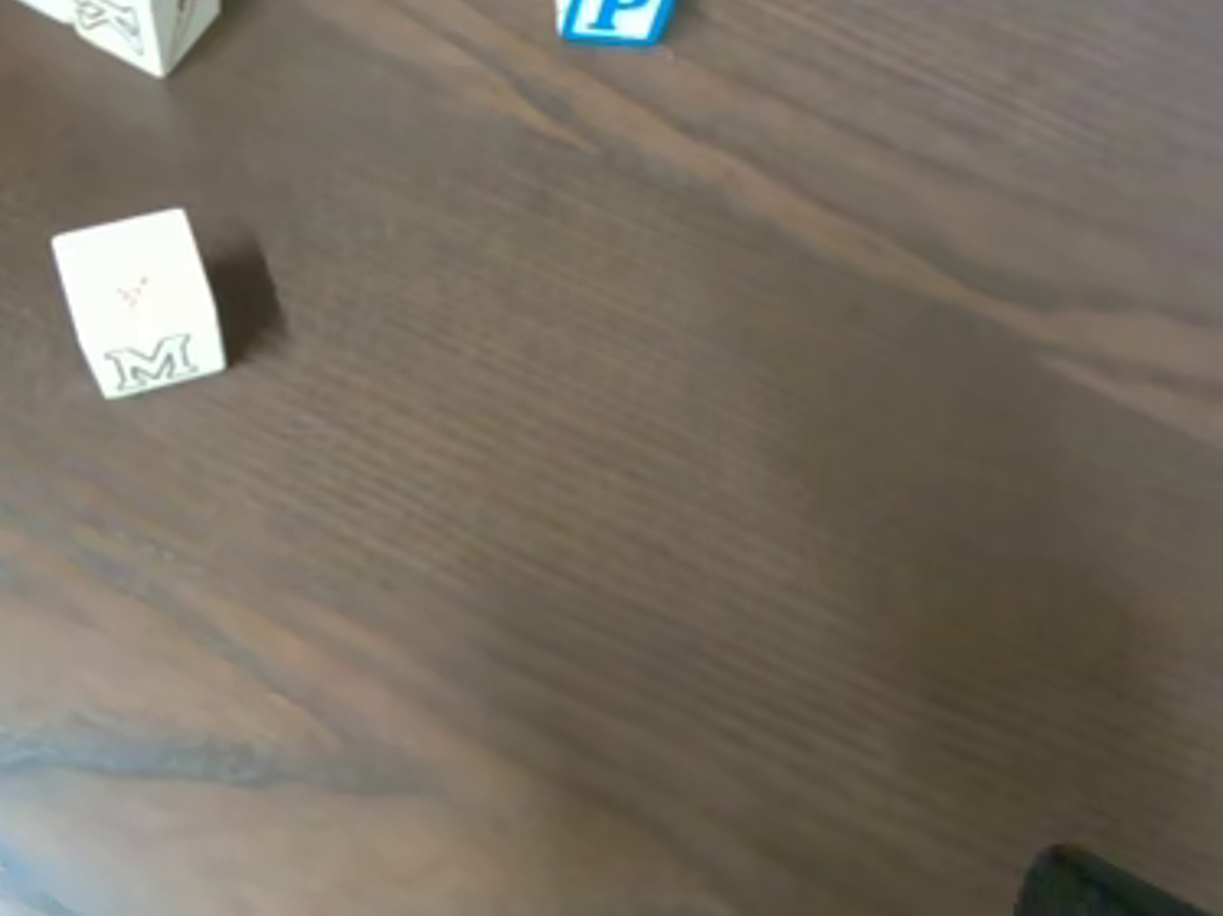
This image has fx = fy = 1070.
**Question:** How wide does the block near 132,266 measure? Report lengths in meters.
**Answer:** 0.030 meters

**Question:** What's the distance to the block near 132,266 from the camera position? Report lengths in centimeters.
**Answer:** 23.9 centimeters

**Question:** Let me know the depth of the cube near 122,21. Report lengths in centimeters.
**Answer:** 27.4 centimeters

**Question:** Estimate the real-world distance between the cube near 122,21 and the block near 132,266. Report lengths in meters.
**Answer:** 0.083 meters

